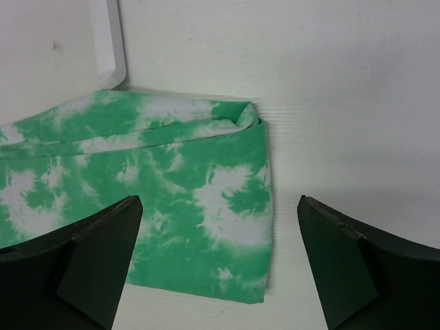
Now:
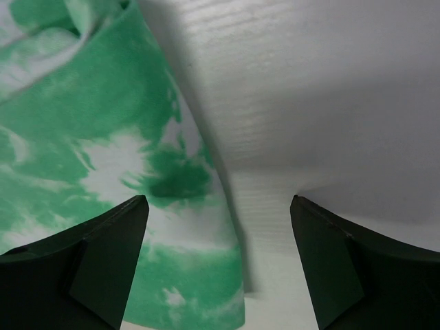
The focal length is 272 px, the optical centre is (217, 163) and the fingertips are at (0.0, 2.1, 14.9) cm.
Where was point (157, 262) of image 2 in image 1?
[218, 251]
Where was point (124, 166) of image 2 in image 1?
[230, 184]
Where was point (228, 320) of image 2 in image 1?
[257, 291]
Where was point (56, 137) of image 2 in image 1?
[206, 161]
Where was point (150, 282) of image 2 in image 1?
[210, 263]
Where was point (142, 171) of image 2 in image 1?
[239, 188]
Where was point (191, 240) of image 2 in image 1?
[245, 237]
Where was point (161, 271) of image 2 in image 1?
[219, 257]
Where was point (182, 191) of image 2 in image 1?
[254, 203]
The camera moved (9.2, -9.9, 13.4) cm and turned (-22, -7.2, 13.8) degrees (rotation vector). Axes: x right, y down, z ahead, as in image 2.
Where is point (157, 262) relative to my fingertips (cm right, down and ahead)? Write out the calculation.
In image 1: (218, 251)
Lens distortion: small
With the camera's turn undone = (218, 251) rotated by (22, 7.2, -13.8) degrees = (260, 138)
Disparity in y = 138 - 262 = -124 px
Pixels from centre = 138 - 163 = -25 px
Depth = (focal length · move down - pixels from centre · move ahead) / disparity = (272 · (-9.9) - (-25) · 13.4) / (-124) = (-2692.8 - (-335)) / (-124) = -2357.8 / (-124) = 19.0 cm
Right of the camera = (x - centre x) · depth / focal length = (157 - 217) · 19.0 / 272 = -4.2 cm
Down from the camera = (y - centre y) · depth / focal length = (262 - 163) · 19.0 / 272 = 6.9 cm
From the fingertips = (right, down, depth) - fingertips = (-4.2, 6.9, 19.0) - (0.0, 2.1, 14.9) = (-4.2, 4.8, 4.1) cm
Is that point where the fingertips would close? no
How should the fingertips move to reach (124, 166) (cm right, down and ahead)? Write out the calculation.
In image 1: (230, 184)
Lens distortion: small
With the camera's turn undone = (230, 184) rotated by (22, 7.2, -13.8) degrees = (258, 69)
Disparity in x = 258 - 124 = 134 px
Pixels from centre = 258 - 217 = 41 px
Depth = (focal length · move right - pixels from centre · move ahead) / disparity = (272 · 9.2 - 41 · 13.4) / 134 = (2502.4 - 549.4) / 134 = 1953 / 134 = 14.6 cm
Right of the camera = (x - centre x) · depth / focal length = (124 - 217) · 14.6 / 272 = -5.0 cm
Down from the camera = (y - centre y) · depth / focal length = (166 - 163) · 14.6 / 272 = 0.2 cm
From the fingertips = (right, down, depth) - fingertips = (-5.0, 0.2, 14.6) - (0.0, 2.1, 14.9) = (-5.0, -1.9, -0.3) cm
Is that point where the fingertips would close? maybe
